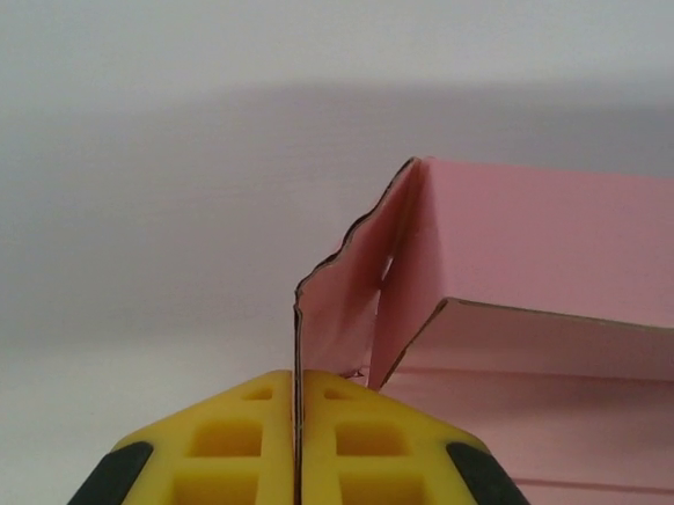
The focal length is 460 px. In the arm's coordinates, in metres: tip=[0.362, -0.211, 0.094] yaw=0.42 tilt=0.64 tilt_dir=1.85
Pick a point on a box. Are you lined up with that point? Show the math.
Box: pixel (535, 250)
Spot straight below the gripper: (286, 354)
Error right in the image ≈ 0.039 m
Error up in the image ≈ 0.028 m
Image right, in the arm's axes = (cos(yaw), sin(yaw)) = (cos(0.42), sin(0.42)) = (0.913, 0.408)
Image up, in the arm's axes = (-sin(yaw), cos(yaw)) = (-0.408, 0.913)
Move = error right × image right + error up × image up = 0.039 × (0.913, 0.408) + 0.028 × (-0.408, 0.913) = (0.024, 0.041) m
Goal = tip + move = (0.362, -0.211) + (0.024, 0.041) = (0.386, -0.170) m
Distance to move = √(0.024² + 0.041²) = 0.048 m
Lined up (within 0.02 m)? 0.048 ≥ 0.02, so no
